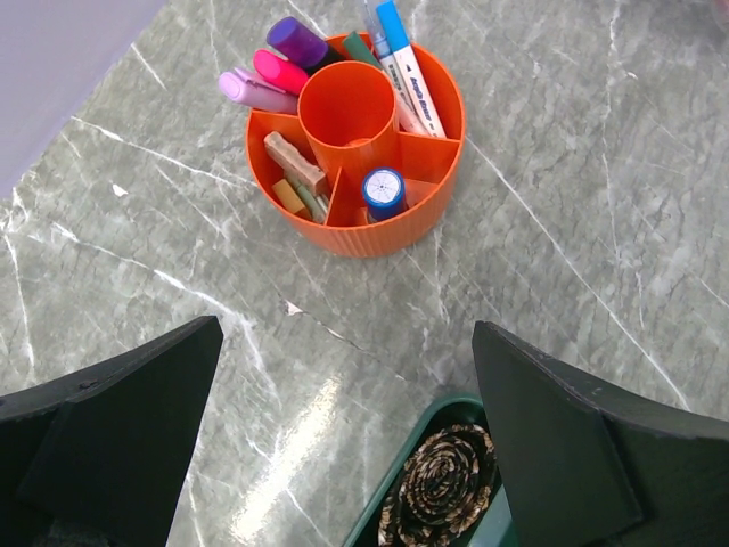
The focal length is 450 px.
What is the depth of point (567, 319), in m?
0.358
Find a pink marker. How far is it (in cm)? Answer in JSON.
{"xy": [277, 71], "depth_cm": 28.3}
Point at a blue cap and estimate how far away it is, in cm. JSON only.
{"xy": [399, 45], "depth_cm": 30.1}
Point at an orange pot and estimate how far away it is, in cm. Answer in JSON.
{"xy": [345, 131], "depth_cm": 32.1}
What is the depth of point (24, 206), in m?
0.408
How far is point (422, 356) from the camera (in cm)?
35.9
